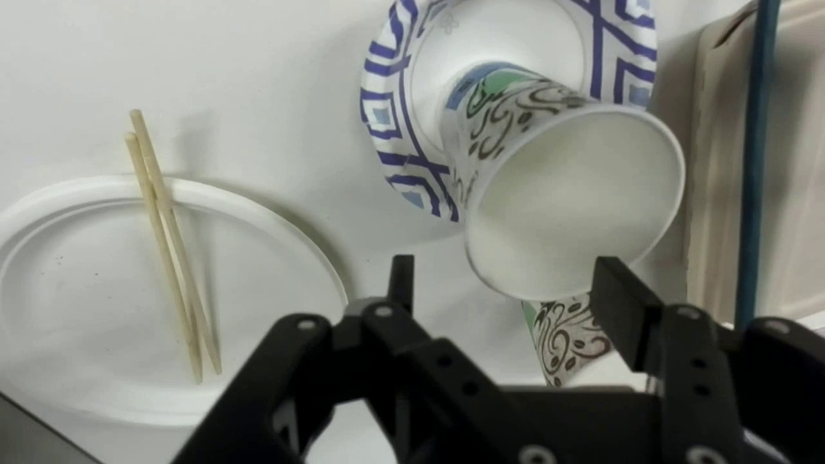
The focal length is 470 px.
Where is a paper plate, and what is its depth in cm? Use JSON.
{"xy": [93, 345], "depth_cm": 32.5}
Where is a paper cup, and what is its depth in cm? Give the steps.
Location: (559, 218)
Opposite edges: (511, 296), (583, 94)
Apparent size = √((583 − 511)² + (296 − 94)²) = 214 px
True size ≈ 7.9 cm
Distance = focal length × true size / apparent size = 470 × 7.9 / 214 = 17.4 cm
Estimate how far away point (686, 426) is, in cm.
7.5
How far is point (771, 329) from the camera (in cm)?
11.3
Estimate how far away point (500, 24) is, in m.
0.245
